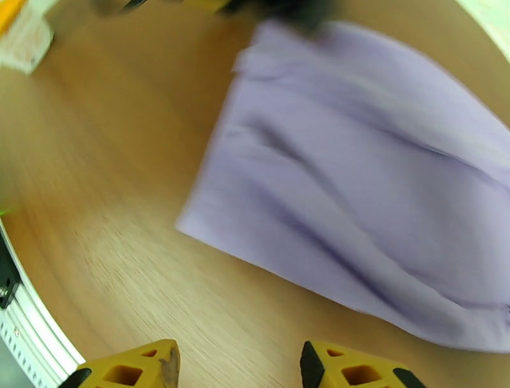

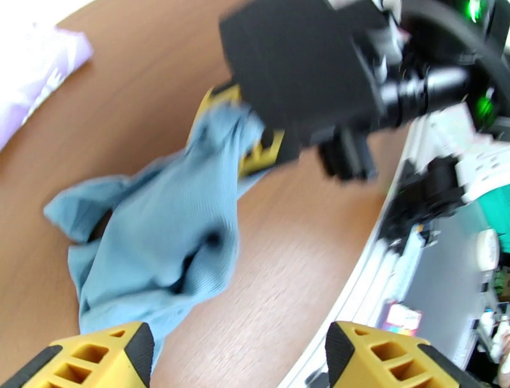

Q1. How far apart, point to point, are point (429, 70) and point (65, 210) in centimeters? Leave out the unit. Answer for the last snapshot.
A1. 36.7

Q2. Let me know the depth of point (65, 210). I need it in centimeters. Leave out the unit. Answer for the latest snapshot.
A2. 26.5

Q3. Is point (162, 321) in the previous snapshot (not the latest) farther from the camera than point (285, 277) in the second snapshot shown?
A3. Nope

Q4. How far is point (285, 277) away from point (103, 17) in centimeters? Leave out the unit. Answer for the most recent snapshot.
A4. 54.2

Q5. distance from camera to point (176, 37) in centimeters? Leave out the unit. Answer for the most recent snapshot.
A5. 37.7

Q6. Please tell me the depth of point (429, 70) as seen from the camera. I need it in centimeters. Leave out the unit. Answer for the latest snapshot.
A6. 11.7

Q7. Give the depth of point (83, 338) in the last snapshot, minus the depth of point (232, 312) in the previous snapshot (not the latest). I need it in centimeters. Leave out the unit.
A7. -11.9

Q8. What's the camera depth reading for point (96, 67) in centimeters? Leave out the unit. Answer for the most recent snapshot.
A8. 32.8

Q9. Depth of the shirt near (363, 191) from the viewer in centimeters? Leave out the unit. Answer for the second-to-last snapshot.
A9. 18.6

